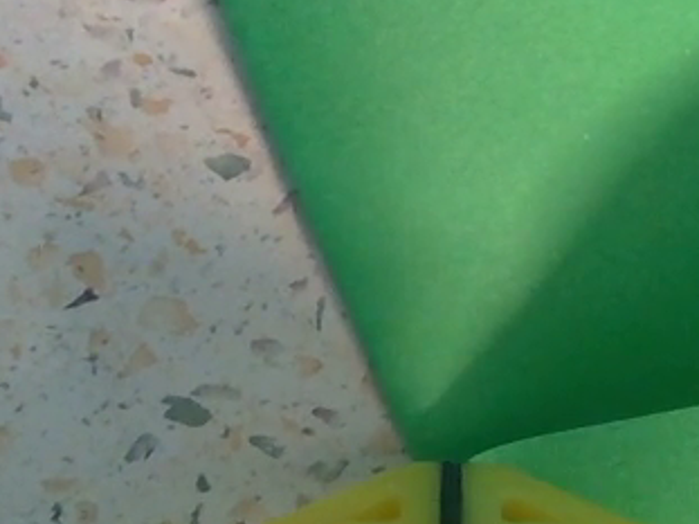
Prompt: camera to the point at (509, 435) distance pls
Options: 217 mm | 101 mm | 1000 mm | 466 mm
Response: 101 mm

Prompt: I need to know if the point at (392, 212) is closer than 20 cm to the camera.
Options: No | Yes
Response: Yes

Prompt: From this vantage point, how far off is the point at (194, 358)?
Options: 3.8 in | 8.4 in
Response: 3.8 in

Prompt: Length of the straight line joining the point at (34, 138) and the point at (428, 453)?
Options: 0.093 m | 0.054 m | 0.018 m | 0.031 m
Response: 0.054 m

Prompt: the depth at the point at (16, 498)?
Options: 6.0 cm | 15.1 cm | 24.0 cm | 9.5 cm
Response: 9.5 cm

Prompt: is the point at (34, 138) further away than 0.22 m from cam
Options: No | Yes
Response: No

